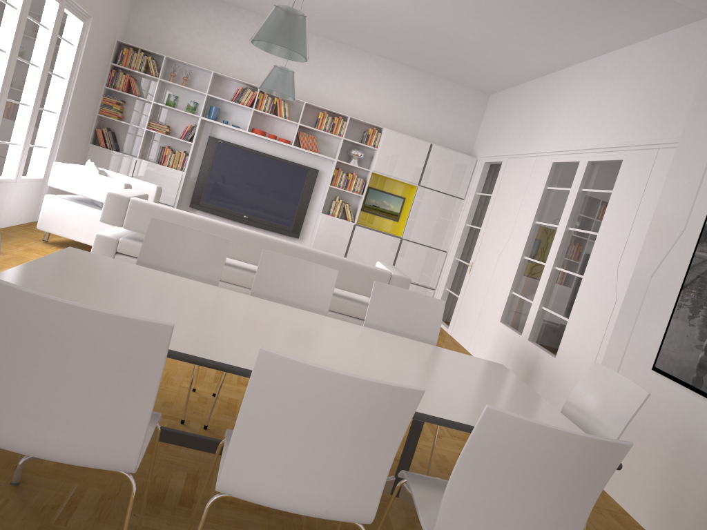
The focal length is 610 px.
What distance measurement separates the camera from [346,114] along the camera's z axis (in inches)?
363

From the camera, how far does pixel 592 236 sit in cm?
554

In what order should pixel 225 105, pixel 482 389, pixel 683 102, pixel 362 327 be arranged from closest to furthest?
1. pixel 482 389
2. pixel 362 327
3. pixel 683 102
4. pixel 225 105

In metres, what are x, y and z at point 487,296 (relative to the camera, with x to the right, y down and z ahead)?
(1.61, 0.53, 7.36)

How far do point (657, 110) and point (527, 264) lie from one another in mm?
2160

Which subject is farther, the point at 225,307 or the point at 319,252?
the point at 319,252

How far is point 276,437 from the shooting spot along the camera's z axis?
1.72 m

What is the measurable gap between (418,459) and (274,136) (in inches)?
242

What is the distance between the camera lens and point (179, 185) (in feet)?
28.4

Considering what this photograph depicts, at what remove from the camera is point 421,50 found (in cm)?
811

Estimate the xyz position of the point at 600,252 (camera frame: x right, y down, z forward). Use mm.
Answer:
(2117, 6, 5249)

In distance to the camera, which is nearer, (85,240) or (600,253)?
(600,253)

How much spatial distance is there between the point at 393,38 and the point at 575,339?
15.3 ft

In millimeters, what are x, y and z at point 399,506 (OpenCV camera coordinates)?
(224, 1245, 2991)

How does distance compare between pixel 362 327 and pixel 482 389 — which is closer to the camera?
pixel 482 389

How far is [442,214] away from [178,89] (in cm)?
425

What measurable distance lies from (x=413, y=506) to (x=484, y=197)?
6.77 meters

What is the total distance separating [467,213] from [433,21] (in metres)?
2.98

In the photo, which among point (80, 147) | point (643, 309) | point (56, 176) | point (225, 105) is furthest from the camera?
point (225, 105)

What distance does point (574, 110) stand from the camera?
21.3 ft

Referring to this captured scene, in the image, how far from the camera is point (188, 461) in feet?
9.21

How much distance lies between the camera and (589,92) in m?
6.29

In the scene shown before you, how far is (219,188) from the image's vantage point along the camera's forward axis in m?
8.94
